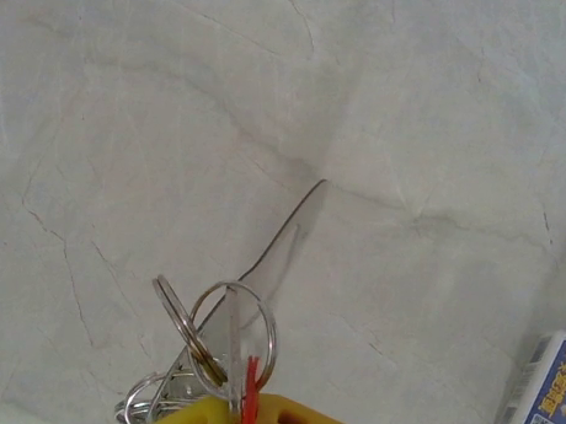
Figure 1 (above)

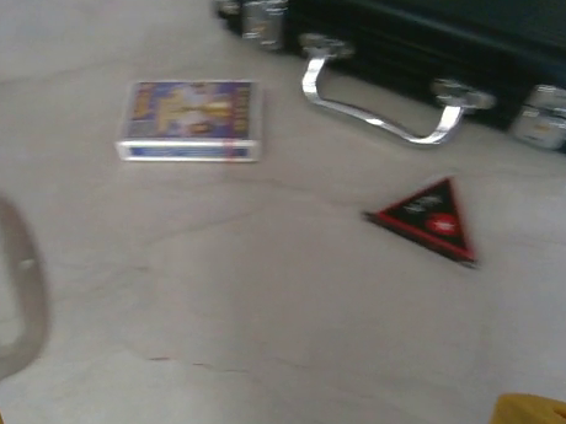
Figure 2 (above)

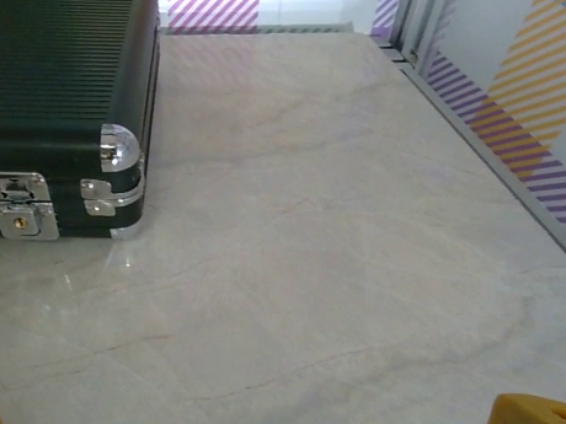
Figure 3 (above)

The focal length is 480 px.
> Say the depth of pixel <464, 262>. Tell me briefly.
Around 10.9in.
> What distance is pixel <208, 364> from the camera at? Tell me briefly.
Around 8.0in.
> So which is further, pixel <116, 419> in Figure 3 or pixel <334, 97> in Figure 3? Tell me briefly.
Pixel <334, 97> in Figure 3 is farther.
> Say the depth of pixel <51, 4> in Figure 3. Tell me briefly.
Around 11.6in.
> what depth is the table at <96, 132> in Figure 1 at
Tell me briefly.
About 10.8in.
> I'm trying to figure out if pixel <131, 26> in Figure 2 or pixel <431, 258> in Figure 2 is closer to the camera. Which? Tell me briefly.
Pixel <431, 258> in Figure 2, by the look of it.
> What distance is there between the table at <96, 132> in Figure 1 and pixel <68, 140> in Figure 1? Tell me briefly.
They're about 0.7in apart.
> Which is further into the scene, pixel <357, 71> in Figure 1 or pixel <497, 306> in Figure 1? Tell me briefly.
Pixel <357, 71> in Figure 1, by depth.
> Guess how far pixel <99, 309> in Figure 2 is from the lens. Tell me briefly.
I'd estimate 10.1in.
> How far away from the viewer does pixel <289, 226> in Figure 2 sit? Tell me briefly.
11.5in.
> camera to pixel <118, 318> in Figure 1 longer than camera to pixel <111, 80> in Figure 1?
no
